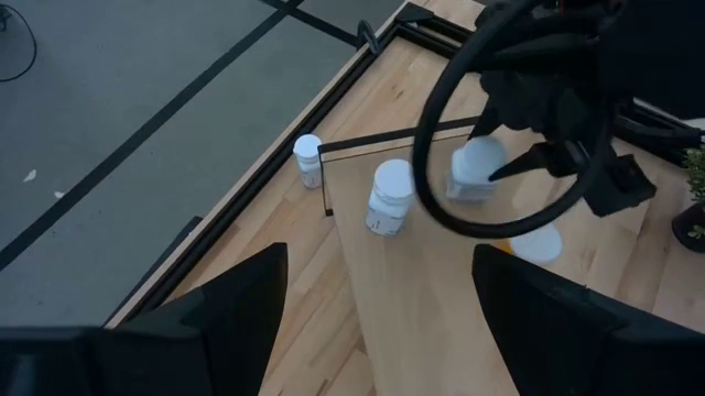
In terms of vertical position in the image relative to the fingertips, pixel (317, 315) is further down.
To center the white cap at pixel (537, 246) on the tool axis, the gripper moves 14.4 centimetres to the right and 8.4 centimetres down.
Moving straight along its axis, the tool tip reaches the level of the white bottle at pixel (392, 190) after 19.6 centimetres.
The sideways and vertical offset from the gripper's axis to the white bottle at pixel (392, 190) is 2.1 centimetres to the right and 4.1 centimetres down.
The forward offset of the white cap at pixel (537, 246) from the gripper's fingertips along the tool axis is 17.5 centimetres.
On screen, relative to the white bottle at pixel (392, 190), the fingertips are lower.
